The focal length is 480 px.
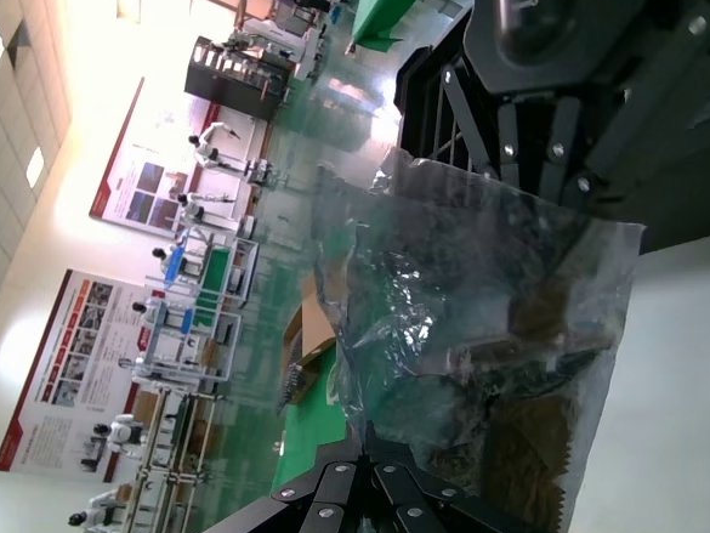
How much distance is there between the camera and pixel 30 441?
20.049 ft

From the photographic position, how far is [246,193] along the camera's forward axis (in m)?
7.659

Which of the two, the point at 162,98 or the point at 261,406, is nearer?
the point at 261,406

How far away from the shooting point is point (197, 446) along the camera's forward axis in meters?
6.058

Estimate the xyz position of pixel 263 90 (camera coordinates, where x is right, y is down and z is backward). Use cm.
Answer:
(-143.2, -276.5, -740.4)

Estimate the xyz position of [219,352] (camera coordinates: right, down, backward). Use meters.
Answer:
(-1.798, 1.138, -6.253)

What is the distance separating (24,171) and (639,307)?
759.5cm

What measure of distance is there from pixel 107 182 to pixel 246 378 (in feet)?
13.474

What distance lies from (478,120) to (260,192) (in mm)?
7470

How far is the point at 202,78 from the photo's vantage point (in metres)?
7.399

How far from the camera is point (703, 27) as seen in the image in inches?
6.53

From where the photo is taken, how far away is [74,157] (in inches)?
281.34

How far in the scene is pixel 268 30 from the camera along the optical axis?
623.0 cm

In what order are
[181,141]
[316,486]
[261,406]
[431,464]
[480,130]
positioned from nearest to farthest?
[316,486]
[431,464]
[480,130]
[261,406]
[181,141]

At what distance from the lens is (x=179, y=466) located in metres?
5.795

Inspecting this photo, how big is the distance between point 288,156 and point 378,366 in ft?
21.087

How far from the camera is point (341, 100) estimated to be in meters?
4.651

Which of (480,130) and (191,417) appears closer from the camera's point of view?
(480,130)

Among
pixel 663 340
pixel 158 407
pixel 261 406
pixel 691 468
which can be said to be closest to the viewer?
pixel 691 468

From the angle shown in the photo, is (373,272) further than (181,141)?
No

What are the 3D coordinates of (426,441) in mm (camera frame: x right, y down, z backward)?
(29, 71, -195)

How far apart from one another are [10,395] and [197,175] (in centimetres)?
403.6

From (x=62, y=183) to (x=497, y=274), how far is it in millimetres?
8250
